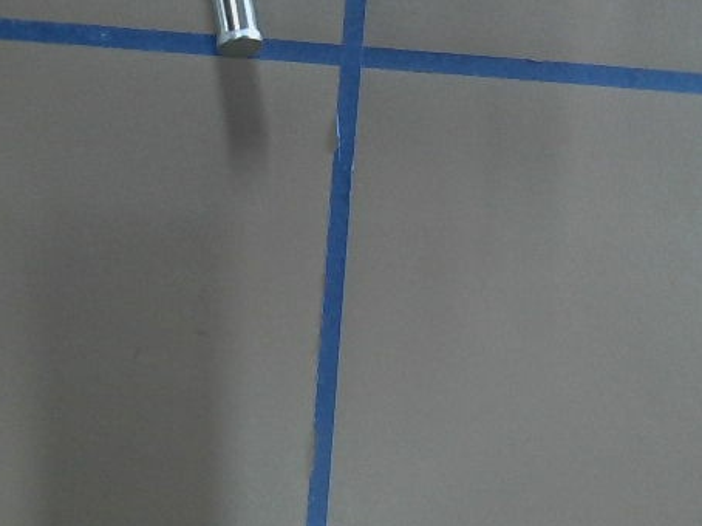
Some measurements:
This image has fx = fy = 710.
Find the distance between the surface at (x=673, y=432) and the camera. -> It's about 35.3 centimeters away.
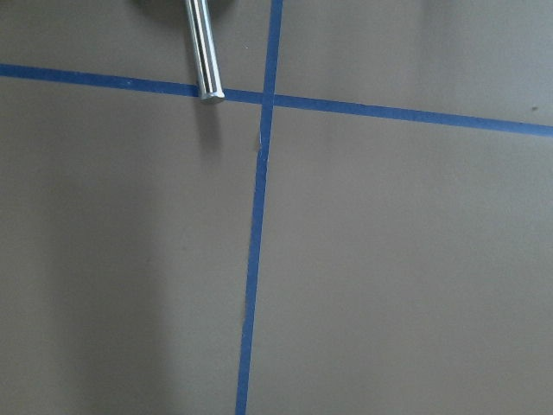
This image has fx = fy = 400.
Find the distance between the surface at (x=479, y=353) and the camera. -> It's about 40.2 centimeters away.
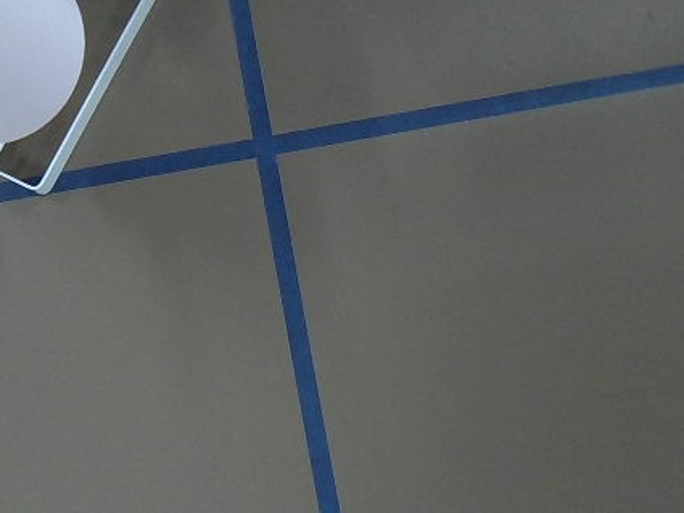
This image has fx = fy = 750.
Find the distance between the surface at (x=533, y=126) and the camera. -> It's about 38.8 centimeters away.
